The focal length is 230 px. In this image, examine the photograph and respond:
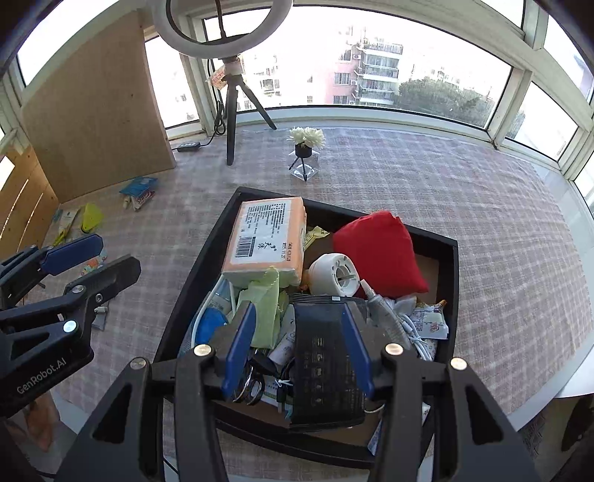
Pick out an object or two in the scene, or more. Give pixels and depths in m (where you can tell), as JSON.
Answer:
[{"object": "white round plug", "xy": [334, 274], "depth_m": 0.248}, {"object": "red pouch", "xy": [375, 252], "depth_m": 0.280}, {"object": "white cable", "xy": [412, 330]}, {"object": "black power strip", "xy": [323, 355], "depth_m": 0.201}, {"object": "black tray", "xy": [193, 274], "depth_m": 0.282}]

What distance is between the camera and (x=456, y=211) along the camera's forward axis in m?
0.38

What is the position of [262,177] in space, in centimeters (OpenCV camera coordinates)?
(-7.0, -13.7, 42.7)

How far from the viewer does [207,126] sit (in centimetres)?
49.6

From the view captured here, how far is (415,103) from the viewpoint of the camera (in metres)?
0.53

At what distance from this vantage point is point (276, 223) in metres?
0.27

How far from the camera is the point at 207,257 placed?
0.30 metres

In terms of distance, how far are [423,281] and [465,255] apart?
5.89 inches

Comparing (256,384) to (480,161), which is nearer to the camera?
(256,384)

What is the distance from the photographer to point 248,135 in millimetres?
502

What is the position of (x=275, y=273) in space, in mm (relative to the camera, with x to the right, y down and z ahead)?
(-23, 27, 231)

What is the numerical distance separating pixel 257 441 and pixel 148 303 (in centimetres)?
26.7

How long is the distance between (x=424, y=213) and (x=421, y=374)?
0.38 meters

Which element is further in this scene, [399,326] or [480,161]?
[480,161]

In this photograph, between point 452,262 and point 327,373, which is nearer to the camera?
point 327,373

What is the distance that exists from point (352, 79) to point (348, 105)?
0.08m

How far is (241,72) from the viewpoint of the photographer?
1.082 ft

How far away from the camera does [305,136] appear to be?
0.36 m
